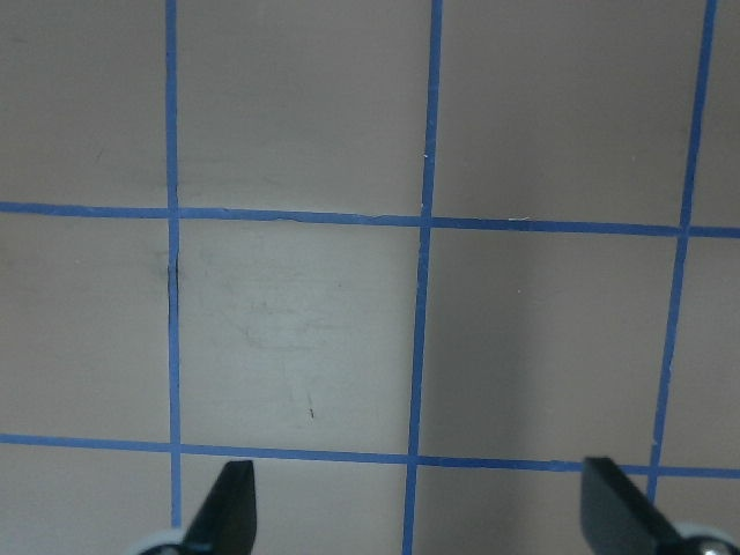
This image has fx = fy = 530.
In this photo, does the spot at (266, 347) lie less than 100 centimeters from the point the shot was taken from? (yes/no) Yes.
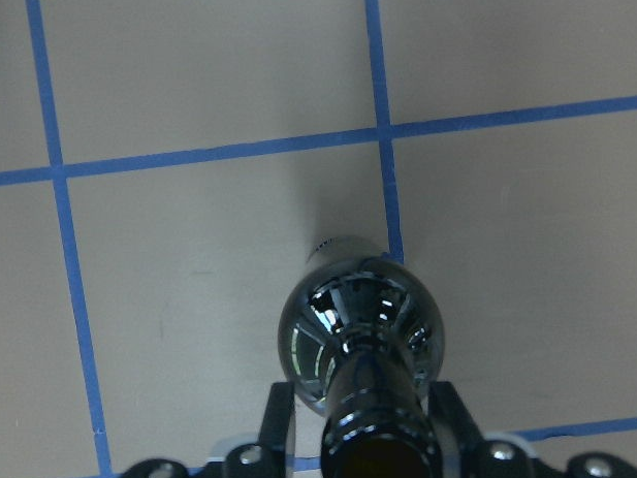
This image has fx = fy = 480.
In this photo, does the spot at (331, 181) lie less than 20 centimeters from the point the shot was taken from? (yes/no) No.
